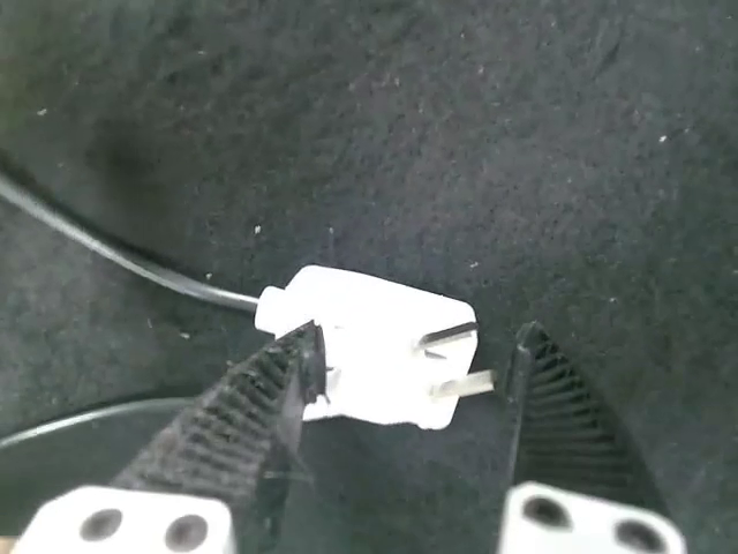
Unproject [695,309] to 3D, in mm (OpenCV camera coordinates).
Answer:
(87, 11, 138)

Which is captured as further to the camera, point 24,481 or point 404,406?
point 24,481

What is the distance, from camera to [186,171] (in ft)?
0.467

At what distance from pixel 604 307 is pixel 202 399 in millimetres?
104

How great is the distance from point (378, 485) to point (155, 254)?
0.097m

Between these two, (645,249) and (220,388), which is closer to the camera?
(220,388)

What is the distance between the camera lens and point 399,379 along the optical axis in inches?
5.35

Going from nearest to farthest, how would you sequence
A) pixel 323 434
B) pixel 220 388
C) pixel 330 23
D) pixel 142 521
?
pixel 142 521 < pixel 220 388 < pixel 330 23 < pixel 323 434

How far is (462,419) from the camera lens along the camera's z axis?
15.4cm

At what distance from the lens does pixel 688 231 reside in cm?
13.2

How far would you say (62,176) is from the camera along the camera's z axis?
146mm

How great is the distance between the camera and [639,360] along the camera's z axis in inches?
5.63

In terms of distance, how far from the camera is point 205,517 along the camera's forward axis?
0.074 metres

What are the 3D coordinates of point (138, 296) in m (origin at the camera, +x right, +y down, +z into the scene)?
(-0.065, 0.008, 0.154)

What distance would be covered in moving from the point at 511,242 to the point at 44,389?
149 mm

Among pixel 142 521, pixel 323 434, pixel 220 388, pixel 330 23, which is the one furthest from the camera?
pixel 323 434

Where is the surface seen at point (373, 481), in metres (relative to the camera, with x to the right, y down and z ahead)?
(0.003, 0.066, 0.163)

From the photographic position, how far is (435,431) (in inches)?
6.13

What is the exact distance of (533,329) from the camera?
12.3cm

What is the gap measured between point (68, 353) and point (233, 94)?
0.311 feet

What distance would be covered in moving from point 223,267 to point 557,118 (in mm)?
97

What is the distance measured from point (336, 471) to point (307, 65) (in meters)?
0.118
